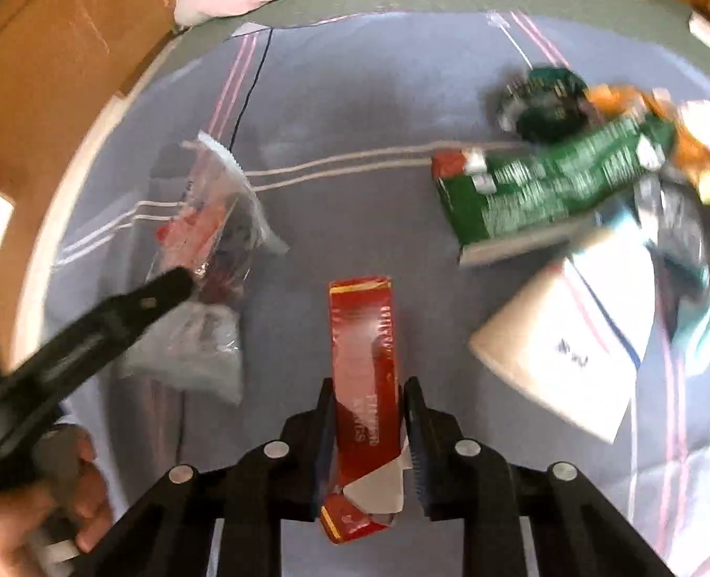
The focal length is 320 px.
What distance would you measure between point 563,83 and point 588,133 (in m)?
0.09

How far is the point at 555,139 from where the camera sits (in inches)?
6.56

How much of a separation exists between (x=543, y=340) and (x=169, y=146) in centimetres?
37.3

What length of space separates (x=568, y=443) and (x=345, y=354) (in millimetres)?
129

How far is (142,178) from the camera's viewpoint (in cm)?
27.6

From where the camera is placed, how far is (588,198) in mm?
118

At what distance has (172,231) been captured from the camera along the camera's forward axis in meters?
0.17

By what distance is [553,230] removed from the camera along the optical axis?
136 millimetres

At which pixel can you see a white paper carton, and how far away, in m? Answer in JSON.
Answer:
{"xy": [567, 344], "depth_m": 0.116}

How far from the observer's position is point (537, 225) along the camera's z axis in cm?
13.9

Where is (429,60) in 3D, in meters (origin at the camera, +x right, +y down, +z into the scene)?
(0.067, -0.220, 0.248)

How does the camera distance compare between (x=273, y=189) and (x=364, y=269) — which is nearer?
(x=364, y=269)

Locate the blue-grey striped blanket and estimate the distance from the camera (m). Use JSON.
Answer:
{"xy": [357, 97], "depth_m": 0.246}

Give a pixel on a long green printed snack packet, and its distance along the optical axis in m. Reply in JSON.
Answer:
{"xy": [546, 186], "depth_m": 0.125}

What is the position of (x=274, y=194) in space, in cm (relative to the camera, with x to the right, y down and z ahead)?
(-5.9, -6.9, 22.5)

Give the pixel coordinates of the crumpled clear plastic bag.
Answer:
[210, 260]

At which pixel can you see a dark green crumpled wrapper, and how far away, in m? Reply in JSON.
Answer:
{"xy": [546, 102], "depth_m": 0.153}

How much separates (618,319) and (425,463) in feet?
0.38

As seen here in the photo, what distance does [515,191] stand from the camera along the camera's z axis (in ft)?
0.45

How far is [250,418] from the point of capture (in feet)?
0.57

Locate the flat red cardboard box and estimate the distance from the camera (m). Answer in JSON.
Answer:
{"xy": [365, 381], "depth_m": 0.108}

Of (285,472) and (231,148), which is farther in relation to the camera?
(231,148)

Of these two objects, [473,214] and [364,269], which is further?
[364,269]
